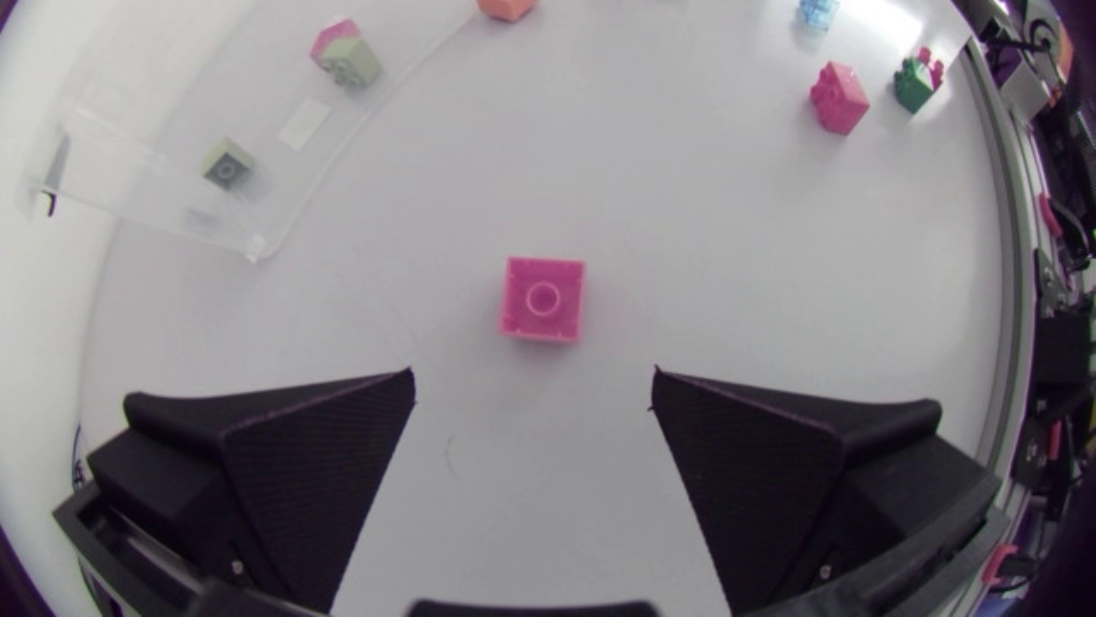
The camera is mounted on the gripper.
Prompt: If a grasp were aimed at the exact centre of this view, on which side of the gripper would the pink brick at (x=839, y=100) be, right or left? Format: JSON
Response: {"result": "right"}

Prompt: If a robot that mixes up left and right were told to grab the one on the right in this view, which of the magenta square plastic brick at (x=542, y=285) or the pink brick at (x=839, y=100) would it grab? Format: JSON
Response: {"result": "the magenta square plastic brick"}

Prompt: Sweeping your gaze up the frame from its lower edge, which would you notice first, the magenta square plastic brick at (x=542, y=285) or the pink brick at (x=839, y=100)? Format: JSON
Response: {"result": "the magenta square plastic brick"}

